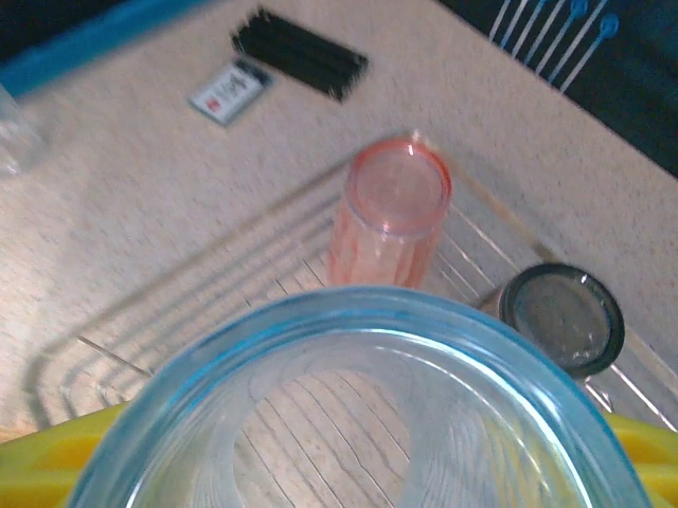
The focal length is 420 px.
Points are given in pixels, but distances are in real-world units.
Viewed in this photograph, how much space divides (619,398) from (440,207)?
27.0 centimetres

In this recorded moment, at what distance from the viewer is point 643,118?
435 mm

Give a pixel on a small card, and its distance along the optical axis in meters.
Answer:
(228, 90), 0.447 meters

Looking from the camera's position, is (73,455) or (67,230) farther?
(67,230)

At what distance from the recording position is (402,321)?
7.2cm

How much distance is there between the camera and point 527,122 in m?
0.466

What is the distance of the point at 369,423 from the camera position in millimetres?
338

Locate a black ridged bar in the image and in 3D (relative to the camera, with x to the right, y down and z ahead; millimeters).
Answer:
(300, 53), at (-45, -231, 464)

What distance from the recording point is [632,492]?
5.4 centimetres

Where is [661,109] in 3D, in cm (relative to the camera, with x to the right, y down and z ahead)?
(32.7, -15.2, 41.8)

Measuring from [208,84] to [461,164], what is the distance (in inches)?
11.32

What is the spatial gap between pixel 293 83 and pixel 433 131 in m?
0.167

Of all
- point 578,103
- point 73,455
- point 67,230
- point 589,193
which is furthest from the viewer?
point 578,103

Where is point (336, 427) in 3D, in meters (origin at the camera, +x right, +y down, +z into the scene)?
(-0.003, 0.137, 0.336)

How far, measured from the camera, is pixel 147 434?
0.065 metres

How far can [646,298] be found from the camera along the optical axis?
0.392 metres

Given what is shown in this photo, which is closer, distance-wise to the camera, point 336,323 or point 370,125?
point 336,323

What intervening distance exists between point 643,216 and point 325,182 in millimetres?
332

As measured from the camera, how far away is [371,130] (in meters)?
0.450
